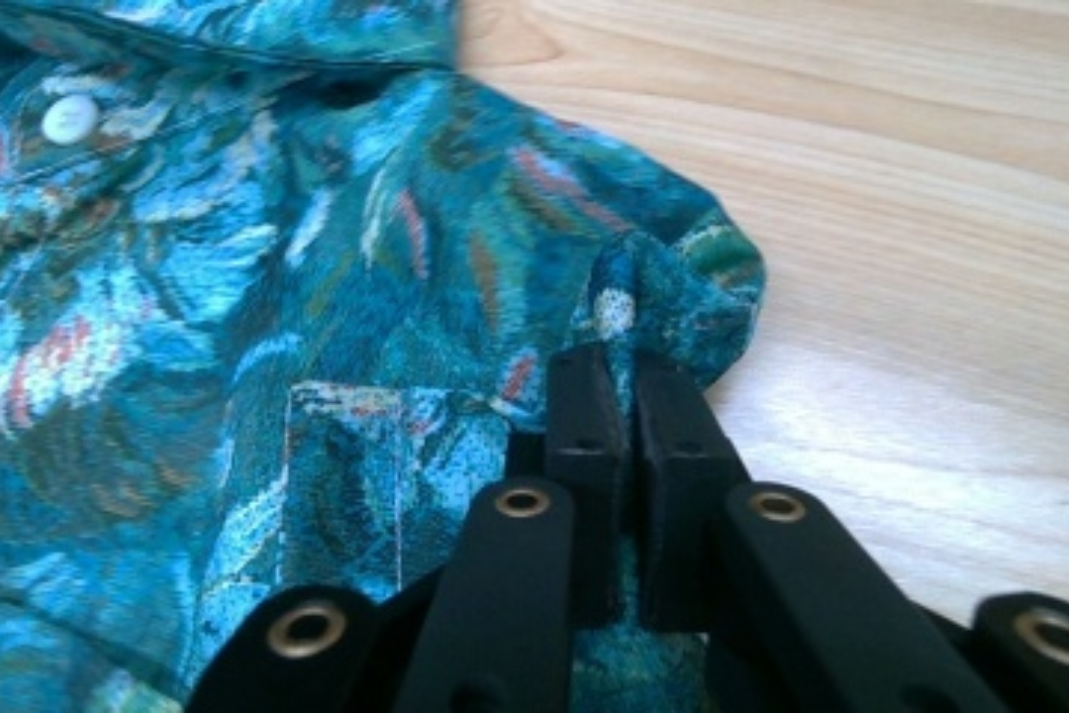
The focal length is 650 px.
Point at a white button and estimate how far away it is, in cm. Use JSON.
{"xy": [72, 117], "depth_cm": 14.6}
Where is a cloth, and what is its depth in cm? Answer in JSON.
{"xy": [277, 280], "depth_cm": 13.2}
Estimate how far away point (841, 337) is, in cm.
11.7
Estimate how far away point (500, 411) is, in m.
0.104
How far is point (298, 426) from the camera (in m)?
0.116
